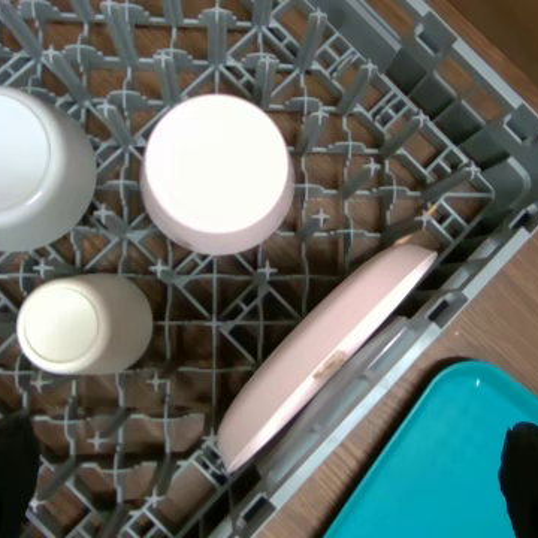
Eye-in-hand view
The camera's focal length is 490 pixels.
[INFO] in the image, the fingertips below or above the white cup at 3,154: below
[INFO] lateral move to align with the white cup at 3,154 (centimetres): left: 17
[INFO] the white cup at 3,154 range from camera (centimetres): 31
